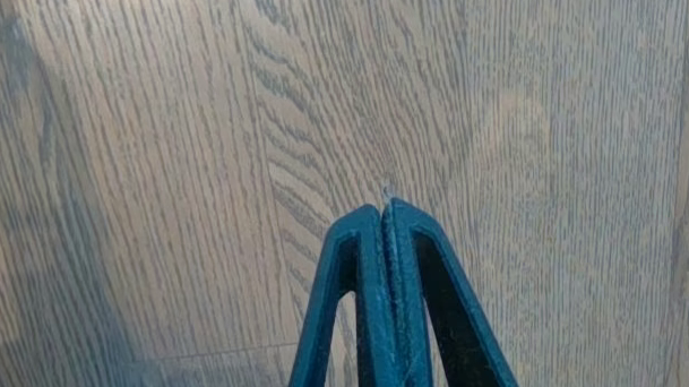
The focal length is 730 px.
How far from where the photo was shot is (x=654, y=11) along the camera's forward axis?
1.392ft

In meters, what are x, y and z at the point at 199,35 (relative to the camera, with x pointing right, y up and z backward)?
(-0.085, 0.091, -0.430)

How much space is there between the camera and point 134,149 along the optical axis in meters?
0.453

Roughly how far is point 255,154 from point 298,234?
59mm

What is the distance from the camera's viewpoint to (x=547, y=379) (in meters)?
0.503

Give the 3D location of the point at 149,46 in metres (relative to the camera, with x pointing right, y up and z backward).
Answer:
(-0.115, 0.085, -0.433)

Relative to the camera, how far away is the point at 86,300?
1.598ft

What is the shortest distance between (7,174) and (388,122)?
242 mm

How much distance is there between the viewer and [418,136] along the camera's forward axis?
448 millimetres

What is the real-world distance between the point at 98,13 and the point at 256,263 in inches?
7.04

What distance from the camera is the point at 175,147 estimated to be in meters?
0.452

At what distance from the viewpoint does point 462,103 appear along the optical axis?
44.1 cm

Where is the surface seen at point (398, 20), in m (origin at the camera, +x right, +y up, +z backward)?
(0.030, 0.097, -0.426)

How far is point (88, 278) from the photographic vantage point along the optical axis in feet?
1.581

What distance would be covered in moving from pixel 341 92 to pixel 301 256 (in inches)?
4.33

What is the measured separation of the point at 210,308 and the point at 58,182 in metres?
0.128

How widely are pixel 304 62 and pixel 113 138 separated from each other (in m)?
0.127

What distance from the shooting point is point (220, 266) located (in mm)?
478
